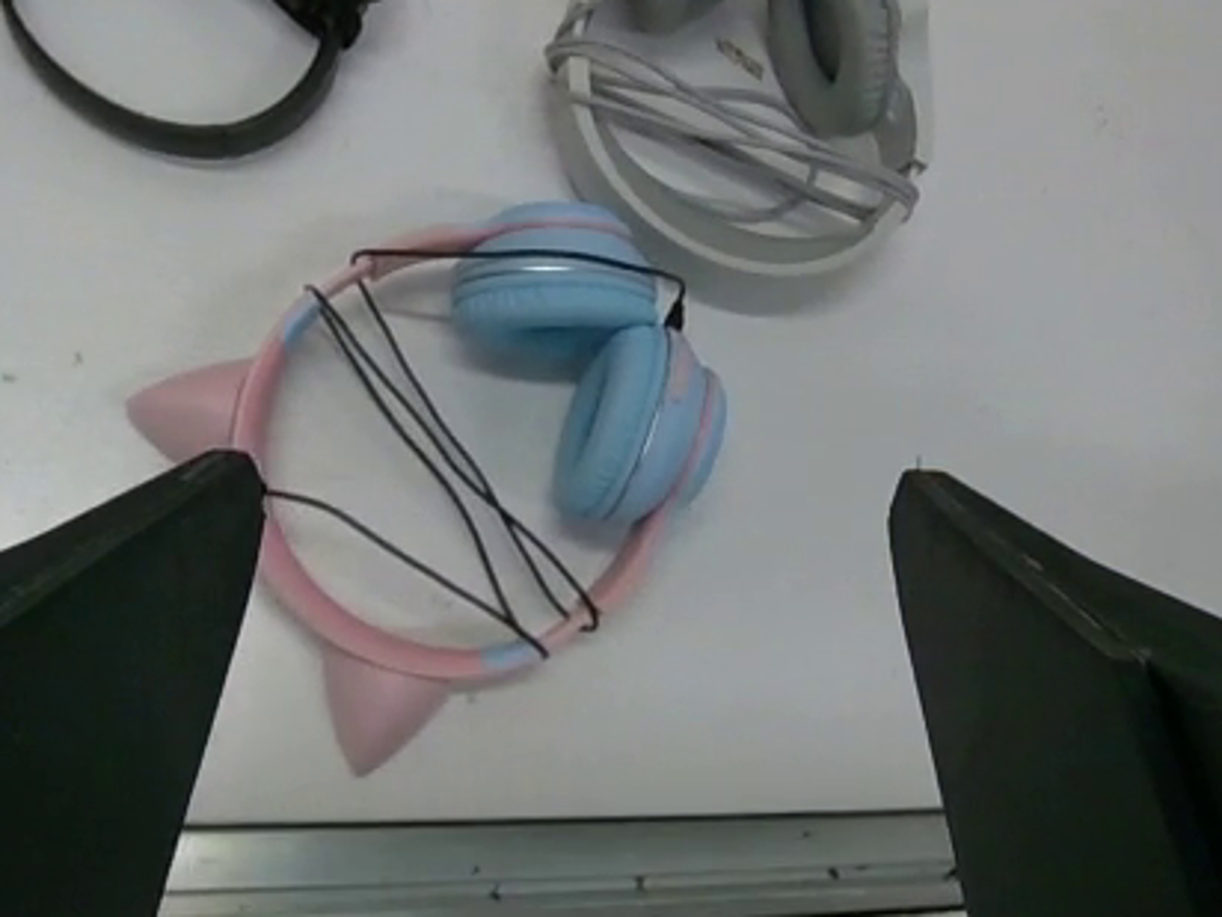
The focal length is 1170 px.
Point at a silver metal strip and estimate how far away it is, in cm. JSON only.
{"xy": [304, 888], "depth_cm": 42.9}
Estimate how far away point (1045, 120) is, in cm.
71.2
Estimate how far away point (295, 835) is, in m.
0.43
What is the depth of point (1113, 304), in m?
0.68
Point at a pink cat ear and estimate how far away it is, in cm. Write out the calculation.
Position in the image: (185, 413)
Edge pixels: (141, 431), (236, 399)
Size in the image = sqrt((236 - 141)^2 + (431 - 399)^2) = 100 px
Actual size: about 3.8 cm
Depth = focal length * actual size / size in the image = 1170 * 3.8 / 100 = 44.5 cm
